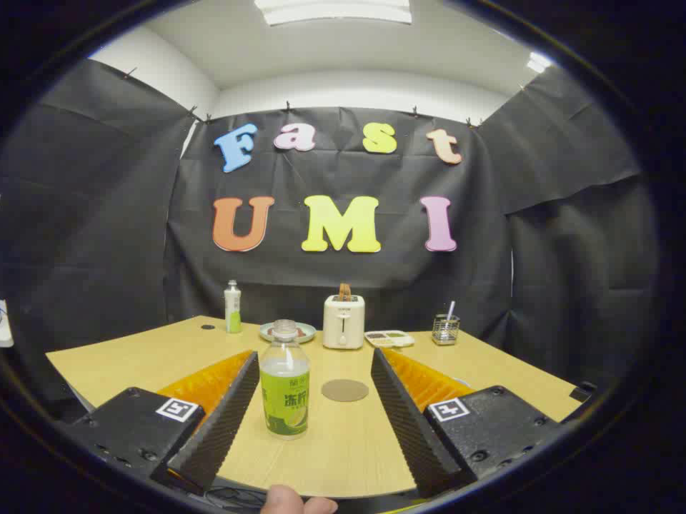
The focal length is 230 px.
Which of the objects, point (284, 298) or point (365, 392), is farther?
point (284, 298)

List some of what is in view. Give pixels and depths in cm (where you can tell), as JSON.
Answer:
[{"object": "wire mesh holder", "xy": [445, 329]}, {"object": "pale green plate", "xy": [308, 334], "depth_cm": 74.9}, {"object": "round brown coaster", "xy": [344, 390], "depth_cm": 38.2}, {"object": "light wooden desk", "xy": [135, 360], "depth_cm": 30.3}, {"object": "white toaster", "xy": [344, 323], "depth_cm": 63.3}]

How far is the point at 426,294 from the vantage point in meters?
0.928

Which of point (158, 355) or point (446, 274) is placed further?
point (446, 274)

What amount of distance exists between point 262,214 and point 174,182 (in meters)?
0.537

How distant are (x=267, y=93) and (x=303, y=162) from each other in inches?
32.94

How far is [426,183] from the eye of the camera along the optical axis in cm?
99.3

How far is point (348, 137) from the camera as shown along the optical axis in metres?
1.015

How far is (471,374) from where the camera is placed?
402 mm

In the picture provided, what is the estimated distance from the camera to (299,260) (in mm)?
944

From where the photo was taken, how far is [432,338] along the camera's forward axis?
697 mm

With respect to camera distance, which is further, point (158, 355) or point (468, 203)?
point (468, 203)

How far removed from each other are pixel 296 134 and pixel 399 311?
1.097 meters

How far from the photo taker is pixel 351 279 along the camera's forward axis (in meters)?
0.932

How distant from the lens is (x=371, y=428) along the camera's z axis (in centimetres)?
24.9

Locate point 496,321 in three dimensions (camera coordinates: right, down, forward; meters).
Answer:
(0.780, 0.353, 0.905)

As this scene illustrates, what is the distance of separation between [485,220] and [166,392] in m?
1.235

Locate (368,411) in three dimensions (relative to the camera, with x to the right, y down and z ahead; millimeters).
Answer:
(55, 298, 303)
